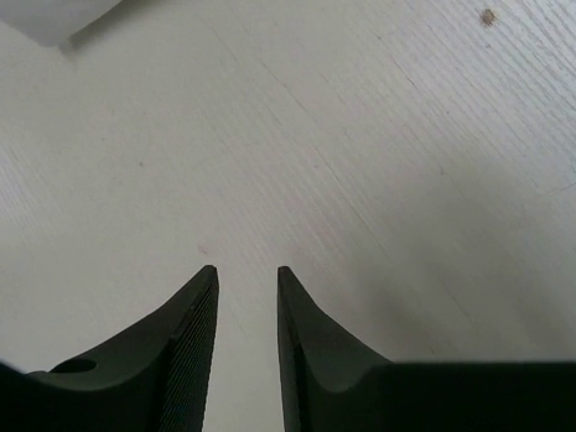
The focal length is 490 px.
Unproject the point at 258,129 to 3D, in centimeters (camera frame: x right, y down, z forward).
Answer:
(-1.6, -4.5, 25.2)

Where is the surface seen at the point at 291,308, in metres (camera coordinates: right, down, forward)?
(0.001, 0.021, 0.109)

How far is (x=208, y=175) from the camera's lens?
10.58 inches

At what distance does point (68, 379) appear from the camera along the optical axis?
0.064m

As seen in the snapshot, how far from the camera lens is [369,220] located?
23.5 centimetres

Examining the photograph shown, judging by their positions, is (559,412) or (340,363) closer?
(559,412)

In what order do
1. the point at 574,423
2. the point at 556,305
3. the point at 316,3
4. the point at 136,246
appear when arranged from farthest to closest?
the point at 136,246, the point at 316,3, the point at 556,305, the point at 574,423

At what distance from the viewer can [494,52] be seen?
20.3cm

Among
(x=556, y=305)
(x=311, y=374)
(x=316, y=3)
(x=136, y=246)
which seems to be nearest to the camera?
(x=311, y=374)

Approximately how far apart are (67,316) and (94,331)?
1.06 inches

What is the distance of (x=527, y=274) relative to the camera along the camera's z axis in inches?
8.25

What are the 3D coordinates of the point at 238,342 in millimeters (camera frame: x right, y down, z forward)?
(-29, 73, 277)

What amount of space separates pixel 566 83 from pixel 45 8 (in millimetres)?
272

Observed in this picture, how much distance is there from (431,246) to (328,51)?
103mm

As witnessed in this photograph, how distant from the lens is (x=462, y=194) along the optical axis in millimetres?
216

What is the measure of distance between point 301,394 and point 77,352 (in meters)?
0.319

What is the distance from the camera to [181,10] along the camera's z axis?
0.854 ft

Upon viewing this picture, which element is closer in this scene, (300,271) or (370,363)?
(370,363)

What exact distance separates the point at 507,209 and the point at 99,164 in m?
0.233

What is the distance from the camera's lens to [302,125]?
0.793 ft

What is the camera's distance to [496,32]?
20.1 cm

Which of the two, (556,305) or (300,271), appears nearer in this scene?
(556,305)

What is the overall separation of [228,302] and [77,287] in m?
0.123
